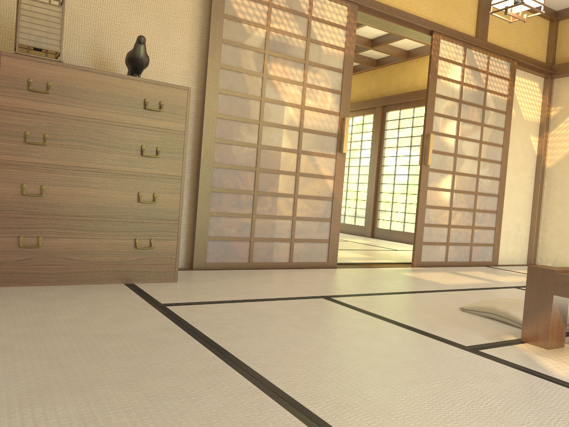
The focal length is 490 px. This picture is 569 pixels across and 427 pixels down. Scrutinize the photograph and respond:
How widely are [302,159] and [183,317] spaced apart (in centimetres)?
211

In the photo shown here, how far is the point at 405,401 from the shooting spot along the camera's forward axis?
4.78 ft

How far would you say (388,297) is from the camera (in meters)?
3.06

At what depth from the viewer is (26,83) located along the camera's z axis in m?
2.52

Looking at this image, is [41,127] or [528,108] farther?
[528,108]

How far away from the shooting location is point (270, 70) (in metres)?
3.81

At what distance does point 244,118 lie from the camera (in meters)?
3.72

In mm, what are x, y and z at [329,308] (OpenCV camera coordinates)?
(241, 506, 2619)

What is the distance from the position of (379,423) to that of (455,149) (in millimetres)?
4143

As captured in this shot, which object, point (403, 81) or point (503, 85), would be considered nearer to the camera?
point (503, 85)

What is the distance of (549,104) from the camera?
19.1 ft

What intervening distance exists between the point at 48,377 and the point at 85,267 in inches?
54.7

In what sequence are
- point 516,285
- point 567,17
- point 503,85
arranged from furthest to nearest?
point 567,17, point 503,85, point 516,285

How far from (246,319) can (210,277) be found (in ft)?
3.60

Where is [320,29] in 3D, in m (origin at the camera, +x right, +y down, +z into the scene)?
(0.30, -1.51, 4.03)

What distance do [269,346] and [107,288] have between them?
3.99 ft

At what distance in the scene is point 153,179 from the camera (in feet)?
9.52

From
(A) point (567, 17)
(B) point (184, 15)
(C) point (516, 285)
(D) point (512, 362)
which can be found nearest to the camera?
(D) point (512, 362)

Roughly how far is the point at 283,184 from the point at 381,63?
17.0ft

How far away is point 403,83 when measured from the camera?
7.92m

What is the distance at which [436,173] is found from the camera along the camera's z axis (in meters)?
4.86

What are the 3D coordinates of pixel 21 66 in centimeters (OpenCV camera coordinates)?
(-134, -75, 251)

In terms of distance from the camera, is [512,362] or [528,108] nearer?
[512,362]
